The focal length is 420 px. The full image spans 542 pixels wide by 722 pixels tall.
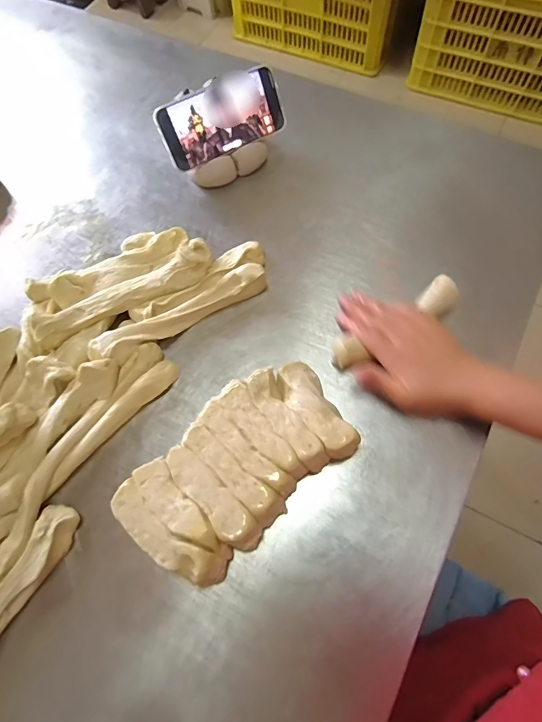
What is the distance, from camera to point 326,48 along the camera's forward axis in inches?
63.03

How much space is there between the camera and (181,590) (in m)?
0.388

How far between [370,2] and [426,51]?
24.8 centimetres

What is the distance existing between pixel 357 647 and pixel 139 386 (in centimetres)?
31.7

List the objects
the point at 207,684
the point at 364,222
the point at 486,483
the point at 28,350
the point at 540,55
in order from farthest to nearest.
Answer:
the point at 540,55 > the point at 486,483 > the point at 364,222 > the point at 28,350 > the point at 207,684

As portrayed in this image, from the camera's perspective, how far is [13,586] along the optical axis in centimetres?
38.1

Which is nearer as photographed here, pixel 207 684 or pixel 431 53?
pixel 207 684

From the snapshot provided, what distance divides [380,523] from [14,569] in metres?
0.340

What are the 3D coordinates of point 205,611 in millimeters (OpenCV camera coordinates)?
(-59, 226, 382)

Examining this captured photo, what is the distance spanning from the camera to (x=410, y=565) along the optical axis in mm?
392

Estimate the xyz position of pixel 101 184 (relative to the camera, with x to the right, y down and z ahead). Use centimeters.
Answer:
(-23.0, -23.9, 57.5)

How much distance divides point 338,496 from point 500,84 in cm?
168.8

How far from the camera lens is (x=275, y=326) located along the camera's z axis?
0.490 metres

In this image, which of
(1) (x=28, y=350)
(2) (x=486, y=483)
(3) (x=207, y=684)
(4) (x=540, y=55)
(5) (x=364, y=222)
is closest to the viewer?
(3) (x=207, y=684)

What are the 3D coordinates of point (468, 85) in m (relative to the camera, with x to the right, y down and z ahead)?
(0.700, -0.978, 1.507)

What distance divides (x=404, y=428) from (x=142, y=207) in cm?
42.5

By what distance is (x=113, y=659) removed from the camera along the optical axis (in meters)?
0.380

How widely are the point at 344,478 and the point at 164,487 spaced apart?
0.569 ft

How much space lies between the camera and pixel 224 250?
52.2 centimetres

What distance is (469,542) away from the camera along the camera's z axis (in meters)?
1.004

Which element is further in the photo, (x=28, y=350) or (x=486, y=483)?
(x=486, y=483)

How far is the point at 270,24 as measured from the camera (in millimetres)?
1598

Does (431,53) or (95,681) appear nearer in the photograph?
(95,681)
